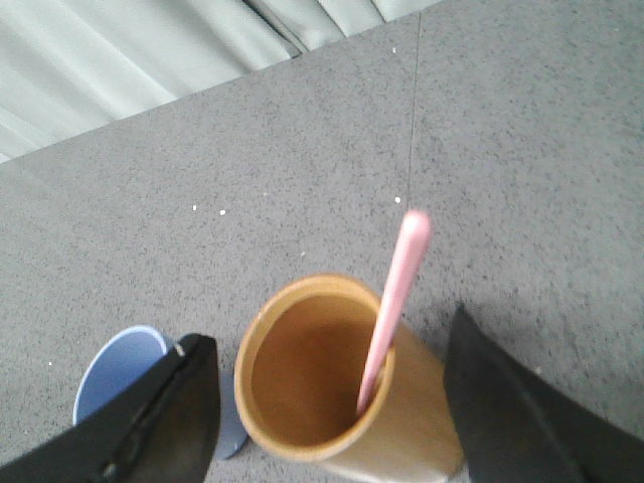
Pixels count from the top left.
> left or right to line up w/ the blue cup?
left
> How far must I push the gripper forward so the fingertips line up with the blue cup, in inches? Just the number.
7.7
